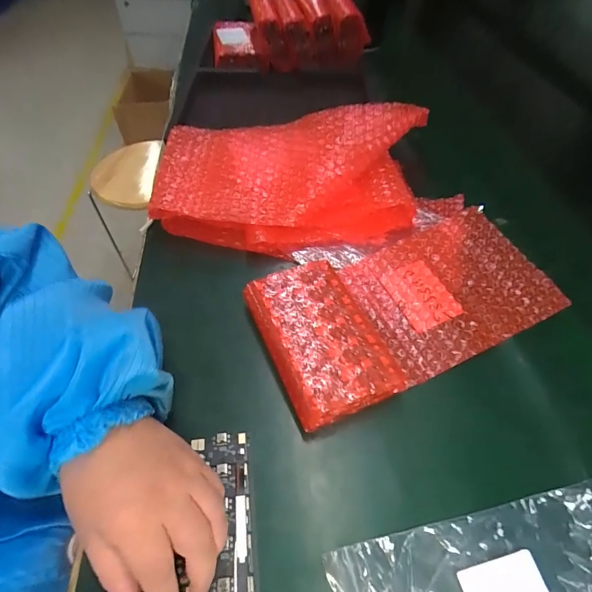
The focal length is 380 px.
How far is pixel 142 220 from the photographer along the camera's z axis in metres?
1.071

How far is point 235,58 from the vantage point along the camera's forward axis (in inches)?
25.57

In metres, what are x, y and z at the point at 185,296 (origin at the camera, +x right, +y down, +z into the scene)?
(-0.109, 0.000, 0.370)

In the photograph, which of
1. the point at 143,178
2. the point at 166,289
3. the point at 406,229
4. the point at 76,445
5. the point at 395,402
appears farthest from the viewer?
the point at 143,178

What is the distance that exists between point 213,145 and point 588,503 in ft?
1.594

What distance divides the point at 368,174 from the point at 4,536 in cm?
43.0

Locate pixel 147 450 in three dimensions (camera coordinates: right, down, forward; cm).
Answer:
(-9.1, 9.4, 22.8)

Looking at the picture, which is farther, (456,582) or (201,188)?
(201,188)

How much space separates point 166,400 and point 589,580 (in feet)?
0.973

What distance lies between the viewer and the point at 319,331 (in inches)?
12.46

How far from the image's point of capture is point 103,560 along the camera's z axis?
211mm

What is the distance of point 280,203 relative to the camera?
1.328 feet

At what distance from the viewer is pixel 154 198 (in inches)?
16.04

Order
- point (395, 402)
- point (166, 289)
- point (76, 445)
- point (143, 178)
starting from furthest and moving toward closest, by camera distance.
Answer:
point (143, 178) → point (166, 289) → point (395, 402) → point (76, 445)

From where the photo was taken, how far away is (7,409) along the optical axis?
194 millimetres

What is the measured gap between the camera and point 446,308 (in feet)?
1.154

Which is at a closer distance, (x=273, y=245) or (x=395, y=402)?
(x=395, y=402)

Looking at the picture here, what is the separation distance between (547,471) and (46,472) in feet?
1.153

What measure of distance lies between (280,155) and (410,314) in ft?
0.773

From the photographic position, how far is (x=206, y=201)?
1.355ft

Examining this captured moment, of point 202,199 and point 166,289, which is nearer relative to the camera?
point 166,289

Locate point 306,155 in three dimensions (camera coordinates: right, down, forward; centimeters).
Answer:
(1.2, -15.8, 42.2)

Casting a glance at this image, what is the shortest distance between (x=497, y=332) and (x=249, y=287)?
230mm
